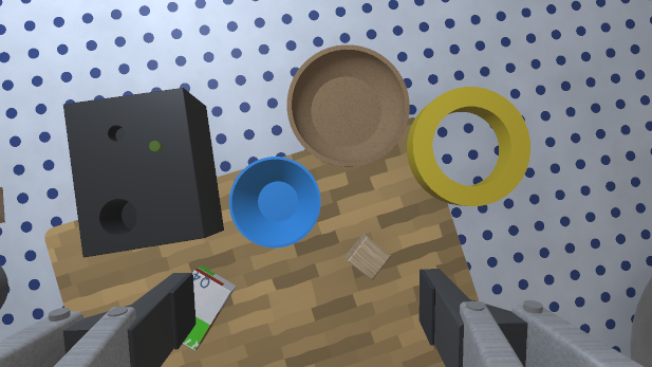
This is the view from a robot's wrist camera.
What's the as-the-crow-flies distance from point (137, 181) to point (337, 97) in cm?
19.1 centimetres.

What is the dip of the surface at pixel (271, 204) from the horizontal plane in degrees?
0 degrees.

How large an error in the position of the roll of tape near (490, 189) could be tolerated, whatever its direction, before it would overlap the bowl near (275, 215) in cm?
9.4 centimetres.

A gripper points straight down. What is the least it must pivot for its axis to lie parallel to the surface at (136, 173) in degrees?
90 degrees.

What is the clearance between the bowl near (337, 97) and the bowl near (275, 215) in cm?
1.3 centimetres.

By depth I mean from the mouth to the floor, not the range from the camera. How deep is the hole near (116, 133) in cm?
1.2 centimetres.

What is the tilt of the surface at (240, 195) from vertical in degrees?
36 degrees.

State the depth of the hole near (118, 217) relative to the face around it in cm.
3.4 centimetres.

